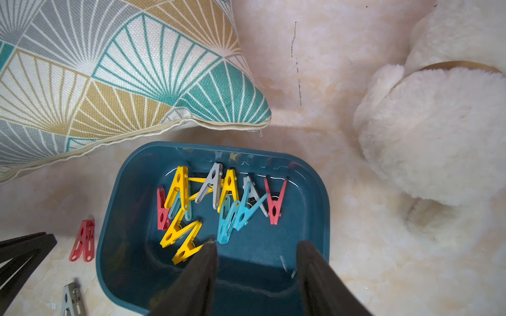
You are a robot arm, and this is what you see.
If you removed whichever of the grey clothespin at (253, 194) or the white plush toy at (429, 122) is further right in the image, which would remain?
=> The grey clothespin.
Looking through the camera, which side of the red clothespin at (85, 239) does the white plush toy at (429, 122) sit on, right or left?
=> Right.
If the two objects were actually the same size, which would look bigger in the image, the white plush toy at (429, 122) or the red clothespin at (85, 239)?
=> The white plush toy.
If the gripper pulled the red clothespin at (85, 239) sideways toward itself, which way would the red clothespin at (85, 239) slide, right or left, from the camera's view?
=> Right.
